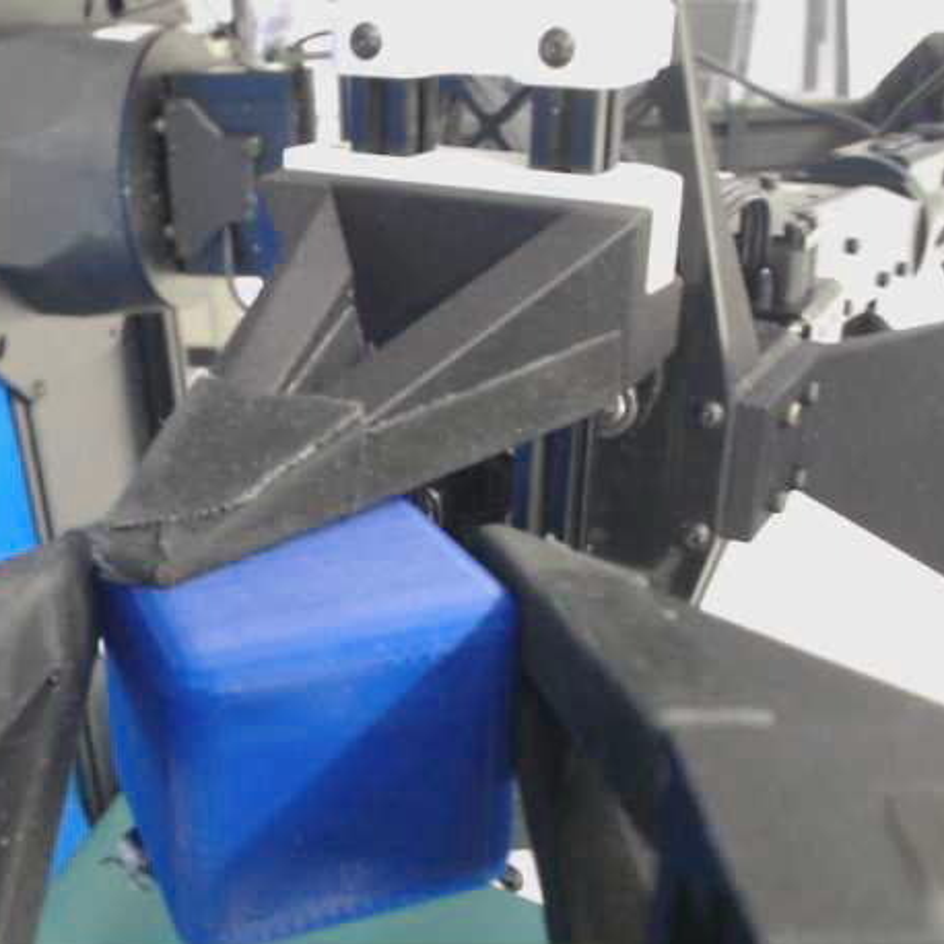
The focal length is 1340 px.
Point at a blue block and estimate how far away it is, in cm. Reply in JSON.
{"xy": [314, 695], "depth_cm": 13.6}
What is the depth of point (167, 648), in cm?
14.1
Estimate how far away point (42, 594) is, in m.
0.134
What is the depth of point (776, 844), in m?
0.079
